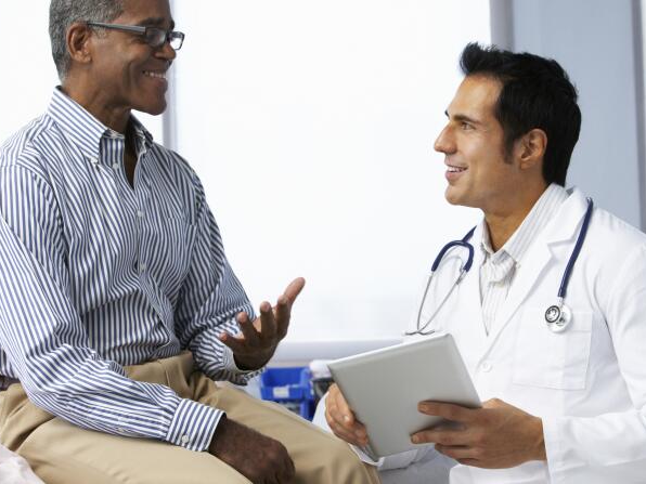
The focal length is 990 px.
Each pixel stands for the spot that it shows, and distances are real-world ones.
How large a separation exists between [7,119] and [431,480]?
2652 millimetres

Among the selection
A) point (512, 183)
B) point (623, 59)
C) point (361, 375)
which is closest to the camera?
point (361, 375)

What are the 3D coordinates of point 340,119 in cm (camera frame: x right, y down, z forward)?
(7, -51, 411)

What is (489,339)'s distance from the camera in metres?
1.92

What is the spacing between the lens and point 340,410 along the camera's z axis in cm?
184

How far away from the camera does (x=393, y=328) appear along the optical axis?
409 cm

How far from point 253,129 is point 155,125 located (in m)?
0.41

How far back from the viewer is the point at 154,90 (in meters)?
2.05

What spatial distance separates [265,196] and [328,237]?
32 cm

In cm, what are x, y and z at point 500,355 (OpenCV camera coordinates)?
(34, 22, 190)

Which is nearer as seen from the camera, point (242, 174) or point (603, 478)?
point (603, 478)

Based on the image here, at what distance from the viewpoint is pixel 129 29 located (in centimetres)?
200

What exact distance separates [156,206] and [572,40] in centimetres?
235

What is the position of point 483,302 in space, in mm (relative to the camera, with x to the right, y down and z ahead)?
(337, 127, 2059)

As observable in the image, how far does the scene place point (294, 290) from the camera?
196 centimetres

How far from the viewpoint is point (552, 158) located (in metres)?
2.12

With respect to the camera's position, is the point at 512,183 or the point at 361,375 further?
the point at 512,183

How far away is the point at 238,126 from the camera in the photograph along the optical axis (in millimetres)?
4135

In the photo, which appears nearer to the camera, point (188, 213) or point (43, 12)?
point (188, 213)

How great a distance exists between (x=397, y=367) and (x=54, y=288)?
62 centimetres

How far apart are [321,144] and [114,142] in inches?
85.8

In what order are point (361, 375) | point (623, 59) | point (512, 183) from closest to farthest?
1. point (361, 375)
2. point (512, 183)
3. point (623, 59)

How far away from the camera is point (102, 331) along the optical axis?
1881 millimetres
